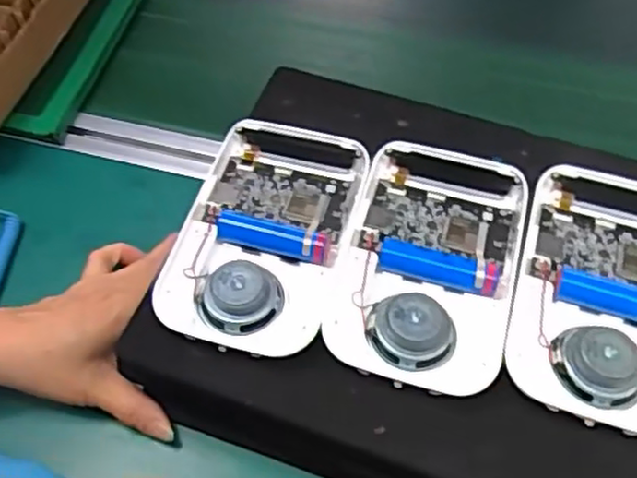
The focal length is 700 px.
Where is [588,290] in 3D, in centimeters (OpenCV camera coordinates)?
(14.7, 2.8, 38.8)

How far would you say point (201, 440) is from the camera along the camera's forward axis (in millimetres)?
444

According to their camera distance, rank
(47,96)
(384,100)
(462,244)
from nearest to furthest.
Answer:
(462,244), (384,100), (47,96)

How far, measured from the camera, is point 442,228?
1.381 ft

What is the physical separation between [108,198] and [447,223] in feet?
0.868

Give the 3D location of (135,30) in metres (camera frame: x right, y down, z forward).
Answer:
(-0.170, -0.193, 0.640)

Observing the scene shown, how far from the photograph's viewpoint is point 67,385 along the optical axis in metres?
0.425

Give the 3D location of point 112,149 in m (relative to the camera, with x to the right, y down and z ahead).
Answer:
(-0.169, -0.073, 0.564)

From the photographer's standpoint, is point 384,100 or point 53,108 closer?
point 384,100

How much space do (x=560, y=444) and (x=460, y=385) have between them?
0.054 meters

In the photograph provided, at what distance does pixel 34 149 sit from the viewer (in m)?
0.562

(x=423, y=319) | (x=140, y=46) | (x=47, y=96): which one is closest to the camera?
(x=423, y=319)

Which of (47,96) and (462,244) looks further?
(47,96)

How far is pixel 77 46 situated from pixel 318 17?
0.214m

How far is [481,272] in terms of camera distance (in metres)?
0.393

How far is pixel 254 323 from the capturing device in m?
0.377

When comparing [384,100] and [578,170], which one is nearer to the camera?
[578,170]

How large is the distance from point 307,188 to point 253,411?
14.2cm

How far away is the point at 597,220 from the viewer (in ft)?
1.399

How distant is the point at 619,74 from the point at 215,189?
0.360 meters

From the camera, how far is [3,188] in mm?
540

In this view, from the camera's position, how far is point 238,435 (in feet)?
1.427

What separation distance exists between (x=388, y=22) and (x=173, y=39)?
0.196 meters
